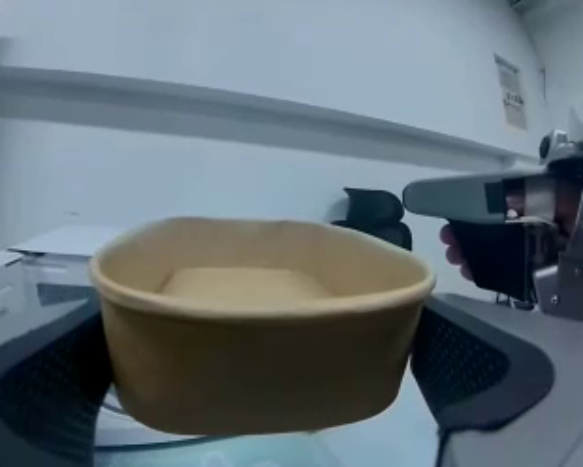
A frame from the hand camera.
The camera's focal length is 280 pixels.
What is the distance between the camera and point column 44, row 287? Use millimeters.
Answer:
about 239 millimeters
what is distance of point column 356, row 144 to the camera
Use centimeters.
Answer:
about 132 centimeters
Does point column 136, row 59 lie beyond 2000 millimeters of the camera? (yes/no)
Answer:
no
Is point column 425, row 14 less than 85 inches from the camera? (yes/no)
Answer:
yes
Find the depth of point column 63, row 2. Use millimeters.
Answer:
about 621 millimeters
